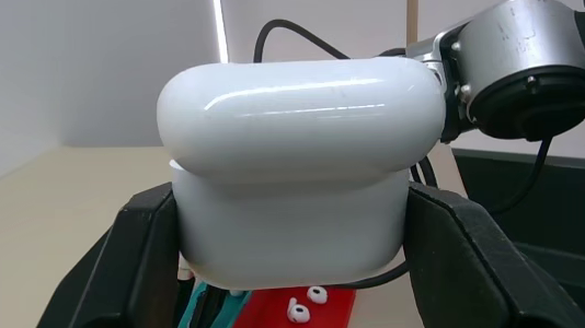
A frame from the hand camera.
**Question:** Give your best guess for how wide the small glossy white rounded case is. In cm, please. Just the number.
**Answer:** 4.6

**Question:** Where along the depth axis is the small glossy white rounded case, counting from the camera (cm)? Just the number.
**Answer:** 7.5

